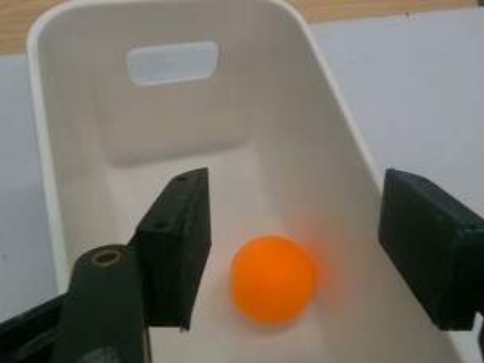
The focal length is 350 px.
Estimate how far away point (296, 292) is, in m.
0.17
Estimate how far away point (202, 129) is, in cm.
19.9
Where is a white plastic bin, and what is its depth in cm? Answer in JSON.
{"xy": [298, 120], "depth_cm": 15.5}
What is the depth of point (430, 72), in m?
0.29
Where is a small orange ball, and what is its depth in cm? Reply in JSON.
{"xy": [271, 279], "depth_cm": 16.7}
